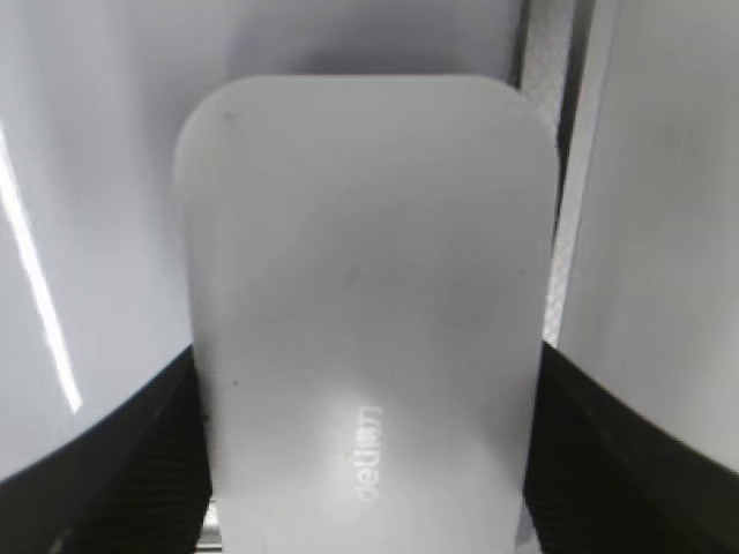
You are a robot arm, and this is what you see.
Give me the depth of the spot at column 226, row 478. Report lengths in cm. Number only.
10.7
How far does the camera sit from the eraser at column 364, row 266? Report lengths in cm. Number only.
9.4
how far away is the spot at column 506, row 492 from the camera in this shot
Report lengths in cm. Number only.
10.9
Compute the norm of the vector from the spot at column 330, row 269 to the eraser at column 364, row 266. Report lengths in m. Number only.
0.006
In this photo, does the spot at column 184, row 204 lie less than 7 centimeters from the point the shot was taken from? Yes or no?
No
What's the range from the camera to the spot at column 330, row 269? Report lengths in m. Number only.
0.094
